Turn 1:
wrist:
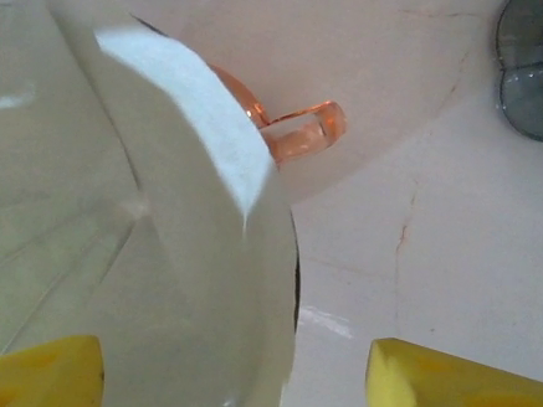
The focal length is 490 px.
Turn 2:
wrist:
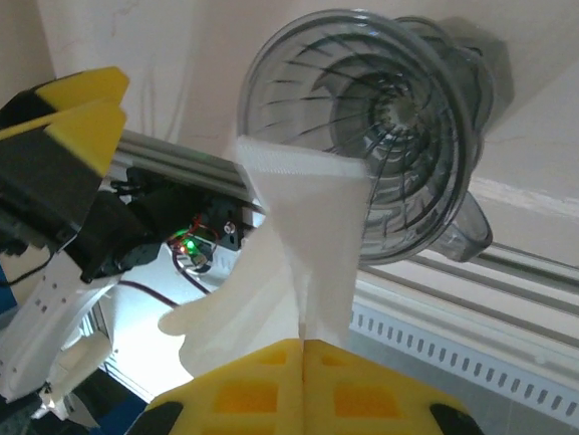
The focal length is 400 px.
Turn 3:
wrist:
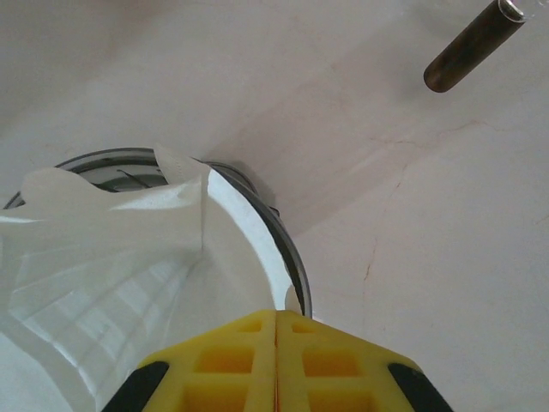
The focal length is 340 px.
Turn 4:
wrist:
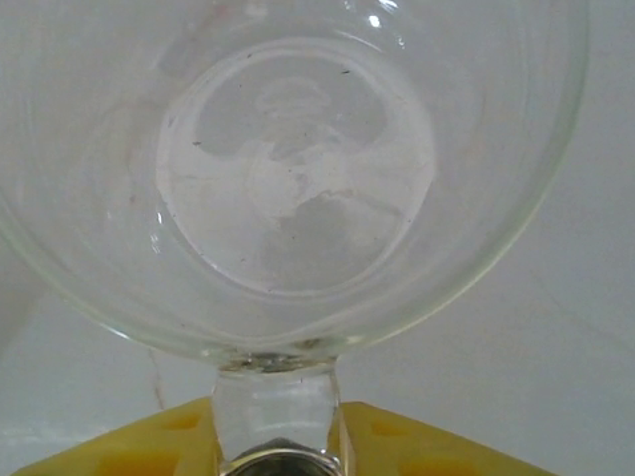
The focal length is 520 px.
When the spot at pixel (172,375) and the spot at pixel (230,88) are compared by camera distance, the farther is the spot at pixel (172,375).
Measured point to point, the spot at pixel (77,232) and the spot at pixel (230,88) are three inches apart.
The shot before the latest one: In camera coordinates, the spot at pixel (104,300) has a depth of five inches.
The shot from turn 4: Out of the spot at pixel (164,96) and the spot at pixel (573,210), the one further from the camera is the spot at pixel (573,210).
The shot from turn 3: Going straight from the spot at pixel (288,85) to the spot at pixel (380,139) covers three inches.
